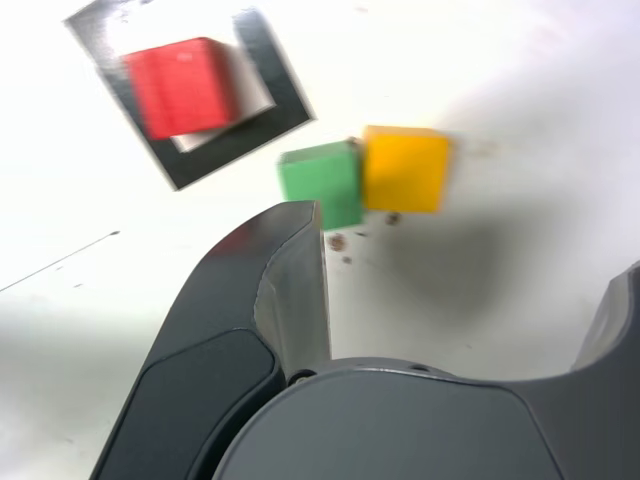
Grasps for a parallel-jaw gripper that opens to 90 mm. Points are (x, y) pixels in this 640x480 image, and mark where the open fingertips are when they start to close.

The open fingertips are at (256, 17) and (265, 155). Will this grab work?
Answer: No

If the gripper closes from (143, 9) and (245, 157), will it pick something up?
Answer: Yes

